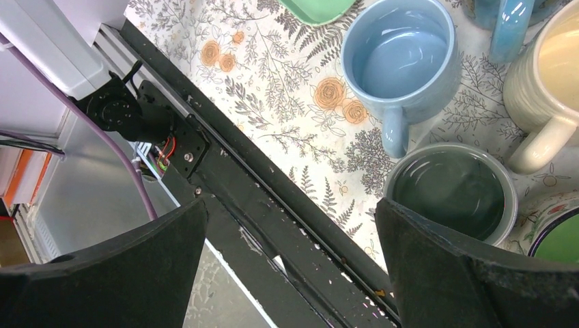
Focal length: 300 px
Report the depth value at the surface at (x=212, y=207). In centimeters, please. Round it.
approximately 44 cm
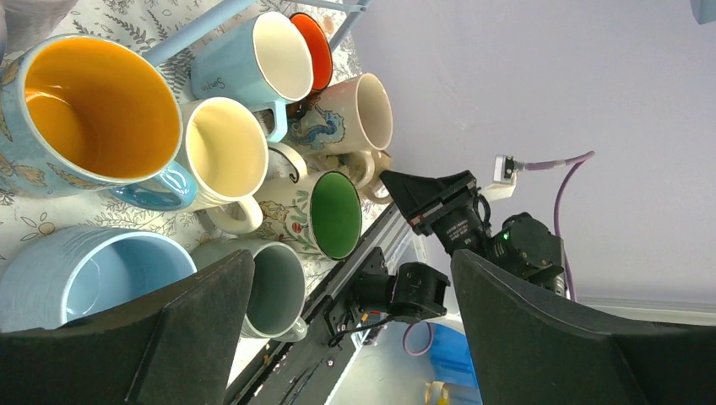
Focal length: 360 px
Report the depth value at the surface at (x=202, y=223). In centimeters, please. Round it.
approximately 38 cm
